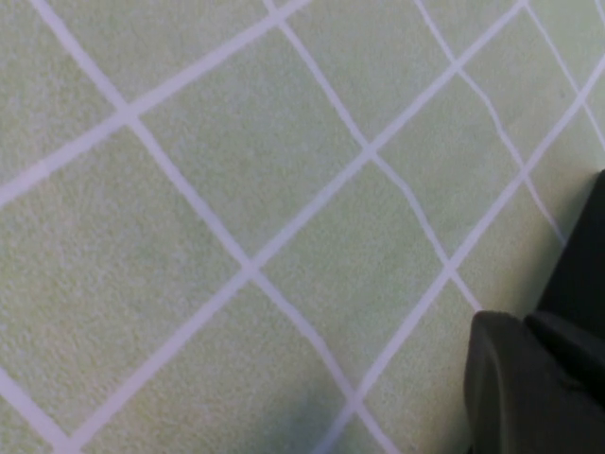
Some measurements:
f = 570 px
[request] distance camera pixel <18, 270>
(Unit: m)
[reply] 0.097 metres
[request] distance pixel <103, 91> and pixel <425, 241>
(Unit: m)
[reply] 0.086 metres
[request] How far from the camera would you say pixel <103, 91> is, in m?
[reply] 0.110 metres
